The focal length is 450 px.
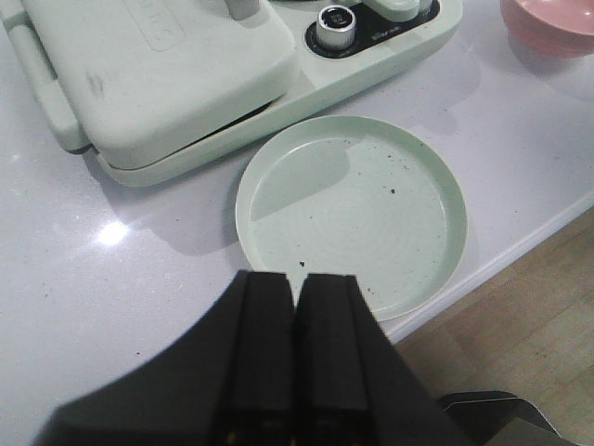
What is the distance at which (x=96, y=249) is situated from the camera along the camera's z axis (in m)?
0.37

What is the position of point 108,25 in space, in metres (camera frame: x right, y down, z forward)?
(-0.140, -0.131, 0.340)

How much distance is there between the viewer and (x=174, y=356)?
7.7 cm

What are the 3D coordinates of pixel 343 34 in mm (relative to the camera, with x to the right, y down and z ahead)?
(38, -138, 377)

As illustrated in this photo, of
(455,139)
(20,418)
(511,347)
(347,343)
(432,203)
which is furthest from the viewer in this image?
(511,347)

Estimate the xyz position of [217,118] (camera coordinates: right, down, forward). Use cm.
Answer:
(-5.8, -6.1, 33.1)

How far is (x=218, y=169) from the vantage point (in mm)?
403

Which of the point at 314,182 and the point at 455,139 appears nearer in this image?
the point at 314,182

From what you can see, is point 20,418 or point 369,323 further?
point 20,418

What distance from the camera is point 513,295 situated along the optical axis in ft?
3.74

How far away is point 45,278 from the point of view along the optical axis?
35.3 cm

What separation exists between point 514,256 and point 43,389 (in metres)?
0.37

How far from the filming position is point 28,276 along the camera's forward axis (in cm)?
35.4

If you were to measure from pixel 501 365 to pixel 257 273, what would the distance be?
112.0 centimetres

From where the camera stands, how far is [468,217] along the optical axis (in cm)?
38.4

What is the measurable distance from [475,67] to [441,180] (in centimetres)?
15.4

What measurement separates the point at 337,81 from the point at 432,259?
0.539ft

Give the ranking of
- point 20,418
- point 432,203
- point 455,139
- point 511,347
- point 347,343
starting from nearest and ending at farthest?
point 347,343, point 20,418, point 432,203, point 455,139, point 511,347

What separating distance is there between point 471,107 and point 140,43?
0.992 feet

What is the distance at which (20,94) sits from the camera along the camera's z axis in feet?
1.44

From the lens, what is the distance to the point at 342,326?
3.61 inches

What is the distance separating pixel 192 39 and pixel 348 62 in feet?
0.43

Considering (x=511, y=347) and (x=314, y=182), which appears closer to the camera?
(x=314, y=182)
